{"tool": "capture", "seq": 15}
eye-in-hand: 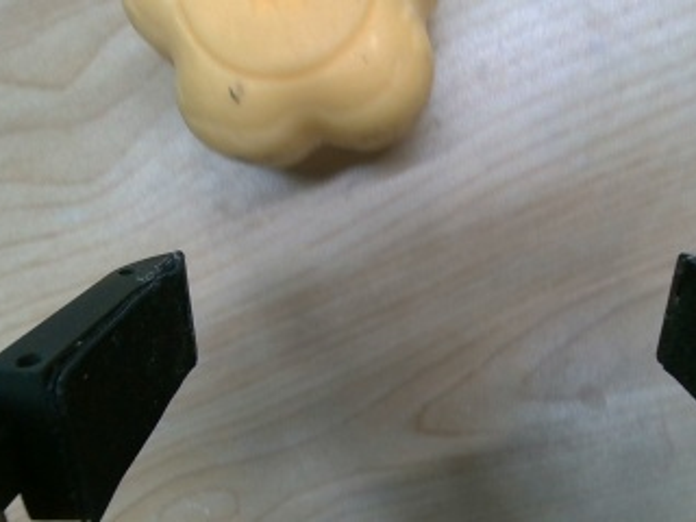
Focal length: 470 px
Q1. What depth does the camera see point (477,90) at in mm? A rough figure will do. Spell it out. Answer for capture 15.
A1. one hundred twelve millimetres

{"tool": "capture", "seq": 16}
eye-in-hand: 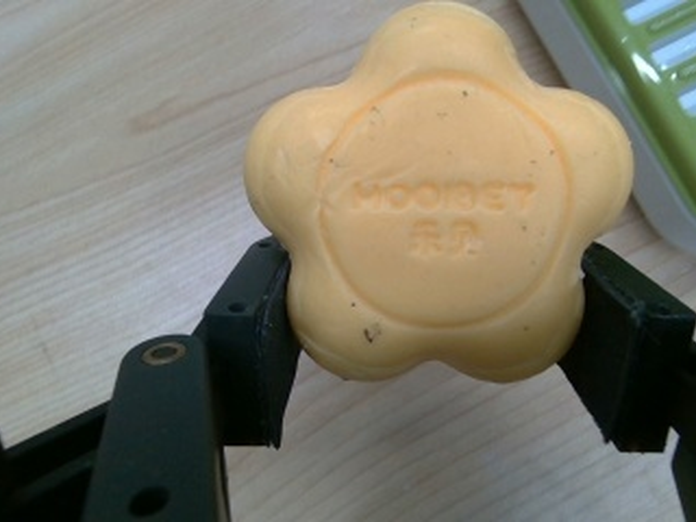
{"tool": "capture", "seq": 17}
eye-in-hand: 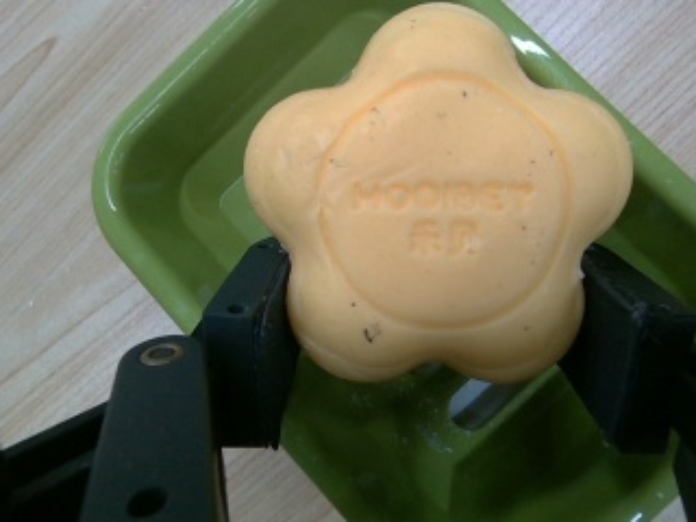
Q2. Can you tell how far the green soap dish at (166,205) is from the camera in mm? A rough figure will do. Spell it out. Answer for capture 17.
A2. one hundred ten millimetres

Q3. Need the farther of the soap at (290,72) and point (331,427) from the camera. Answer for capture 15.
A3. point (331,427)

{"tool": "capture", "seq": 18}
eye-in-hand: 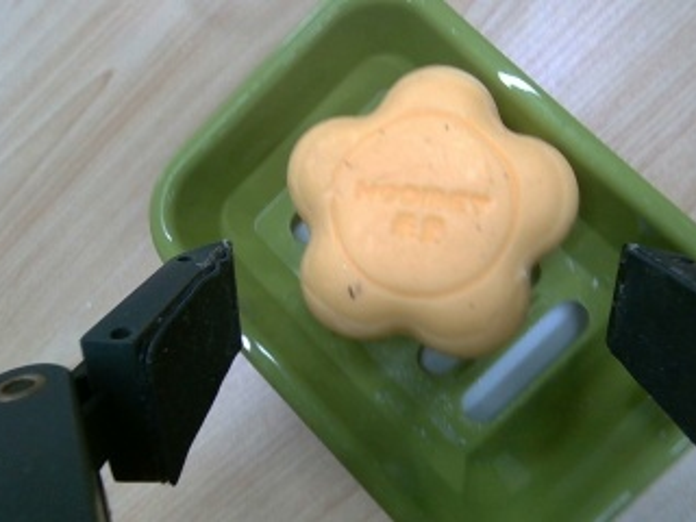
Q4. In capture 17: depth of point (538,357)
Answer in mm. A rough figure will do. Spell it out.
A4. sixty-eight millimetres

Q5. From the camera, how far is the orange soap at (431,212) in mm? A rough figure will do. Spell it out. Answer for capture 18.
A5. ninety-five millimetres

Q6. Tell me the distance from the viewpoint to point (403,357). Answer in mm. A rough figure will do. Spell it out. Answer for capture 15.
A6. one hundred twenty-two millimetres

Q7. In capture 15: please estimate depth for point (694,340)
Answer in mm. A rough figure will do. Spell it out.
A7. seventy-seven millimetres

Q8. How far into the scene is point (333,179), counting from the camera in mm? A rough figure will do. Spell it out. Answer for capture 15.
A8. one hundred nineteen millimetres

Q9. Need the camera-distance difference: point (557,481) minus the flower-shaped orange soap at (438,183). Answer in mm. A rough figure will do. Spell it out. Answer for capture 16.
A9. seventy-five millimetres

